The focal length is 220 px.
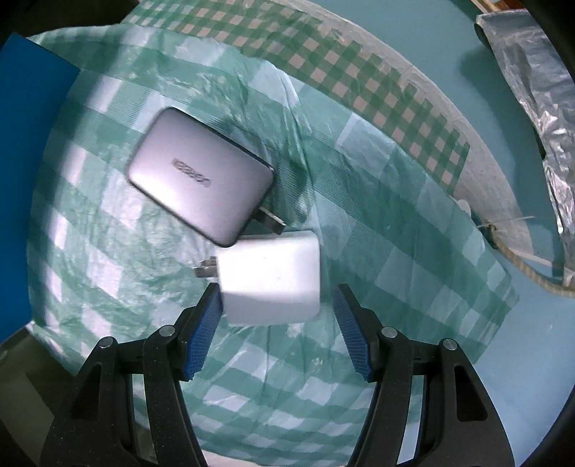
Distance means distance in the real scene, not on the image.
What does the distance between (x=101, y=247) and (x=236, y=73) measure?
15.3cm

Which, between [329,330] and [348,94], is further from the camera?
[348,94]

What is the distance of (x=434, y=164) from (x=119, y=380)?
669mm

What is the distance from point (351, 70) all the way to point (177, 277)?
1.842ft

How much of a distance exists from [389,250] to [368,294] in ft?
0.111

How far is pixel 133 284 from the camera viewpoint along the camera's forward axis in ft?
0.433

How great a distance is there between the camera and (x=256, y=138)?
12.0 cm

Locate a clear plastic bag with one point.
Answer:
[539, 107]

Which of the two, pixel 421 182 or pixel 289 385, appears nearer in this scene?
pixel 421 182

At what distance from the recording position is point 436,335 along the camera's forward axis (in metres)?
0.155

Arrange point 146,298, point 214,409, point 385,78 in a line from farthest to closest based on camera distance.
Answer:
point 385,78, point 214,409, point 146,298

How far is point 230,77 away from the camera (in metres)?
0.111

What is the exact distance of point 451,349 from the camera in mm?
57

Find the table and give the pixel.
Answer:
(467, 107)

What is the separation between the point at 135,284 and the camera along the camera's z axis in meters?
0.132

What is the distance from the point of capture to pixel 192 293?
135 mm

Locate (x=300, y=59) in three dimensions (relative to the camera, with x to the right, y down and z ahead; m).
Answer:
(0.050, -0.404, 0.398)

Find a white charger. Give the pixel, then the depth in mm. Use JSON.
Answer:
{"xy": [271, 280], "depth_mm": 107}

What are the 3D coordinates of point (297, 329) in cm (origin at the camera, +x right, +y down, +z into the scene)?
(1.3, 6.7, 14.4)

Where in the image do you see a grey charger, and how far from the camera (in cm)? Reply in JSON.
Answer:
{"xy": [199, 176], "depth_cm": 8.7}

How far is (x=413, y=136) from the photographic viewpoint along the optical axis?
454 millimetres
